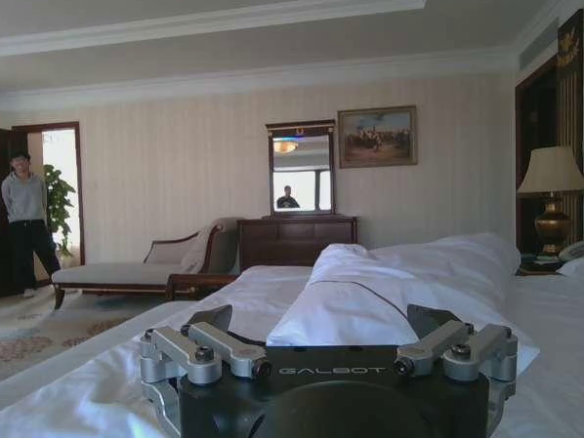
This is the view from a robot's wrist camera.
Can you estimate how far the white bedding at (376, 297) is from pixel (88, 269)? Reply in plain English.

4.02 m

What's the extra depth of pixel (562, 182) beyond the white bedding at (376, 297)? Reply in plain English.

Around 1.70 m, I think.

Kindly provide the distance between pixel (560, 233) and pixel (468, 216). Reply in plain English.

About 1.36 m apart.

Tell me the distance from the viewpoint to pixel (504, 209). Reply in plain English.

That's 3.76 m.

If I'm looking through this camera, how far away is pixel (560, 233)? Reply in plain English.

I'd estimate 2.47 m.

closest to cam between pixel (110, 313) and pixel (106, 209)? Reply in plain English.

Pixel (110, 313) is closer.

How far from the camera would you say pixel (88, 269) is? Reply in plain English.

Estimated at 3.98 m.

What's the range from the camera to pixel (468, 216)? Reply in plain English.

It's about 3.83 m away.

